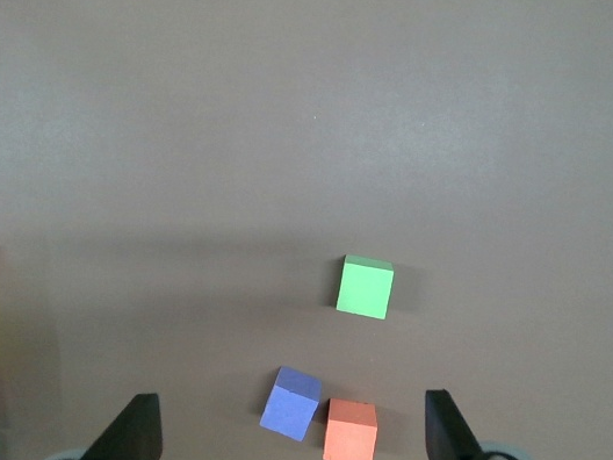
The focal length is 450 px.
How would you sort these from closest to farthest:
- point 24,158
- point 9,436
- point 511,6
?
1. point 511,6
2. point 24,158
3. point 9,436

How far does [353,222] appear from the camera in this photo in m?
0.58

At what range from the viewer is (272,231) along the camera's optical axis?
0.59 m

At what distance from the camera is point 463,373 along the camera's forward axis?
59.6cm

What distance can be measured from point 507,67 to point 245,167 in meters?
0.35

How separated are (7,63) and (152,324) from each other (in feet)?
1.26

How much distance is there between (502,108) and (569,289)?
0.25 m

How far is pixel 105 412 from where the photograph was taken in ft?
2.10

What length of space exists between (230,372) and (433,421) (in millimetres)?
520

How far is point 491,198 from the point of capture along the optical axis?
0.57m

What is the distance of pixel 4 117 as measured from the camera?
0.60m

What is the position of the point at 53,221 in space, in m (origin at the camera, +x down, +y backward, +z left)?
(-0.012, -0.609, 0.337)

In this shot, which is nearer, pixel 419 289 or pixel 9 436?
pixel 419 289

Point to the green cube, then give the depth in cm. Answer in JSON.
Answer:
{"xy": [365, 288], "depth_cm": 53.4}

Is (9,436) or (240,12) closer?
(240,12)

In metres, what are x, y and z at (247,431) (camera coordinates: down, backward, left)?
(0.281, -0.627, 0.082)

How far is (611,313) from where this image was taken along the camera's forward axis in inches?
22.54

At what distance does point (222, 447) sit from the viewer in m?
0.63
